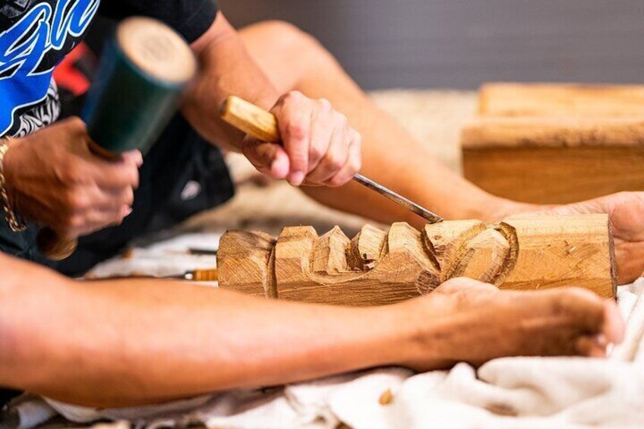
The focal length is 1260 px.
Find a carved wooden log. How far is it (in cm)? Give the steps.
Position in the image: (418, 260)
Edges: (220, 269), (612, 251)
Size in pixels = √((612 − 220)² + (269 − 251)²) = 392 px
True size ≈ 46.8 cm
Distance from the camera = focal length × true size / size in pixels = 1260 × 46.8 / 392 = 150.4 cm
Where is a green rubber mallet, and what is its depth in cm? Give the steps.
Position in the image: (131, 99)
Edges: (49, 258), (165, 26)
Size in pixels = √((165 − 49)² + (258 − 26)²) = 259 px
True size ≈ 26.2 cm
Distance from the camera = focal length × true size / size in pixels = 1260 × 26.2 / 259 = 127.5 cm
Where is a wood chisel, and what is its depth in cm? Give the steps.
Position in the image: (270, 134)
Edges: (222, 105), (442, 220)
Size in pixels = √((442 − 222)² + (220 − 105)²) = 248 px
True size ≈ 28.9 cm
Distance from the camera = focal length × true size / size in pixels = 1260 × 28.9 / 248 = 146.8 cm
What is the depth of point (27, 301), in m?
1.28
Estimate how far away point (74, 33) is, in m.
1.72
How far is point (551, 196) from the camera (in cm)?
201.3
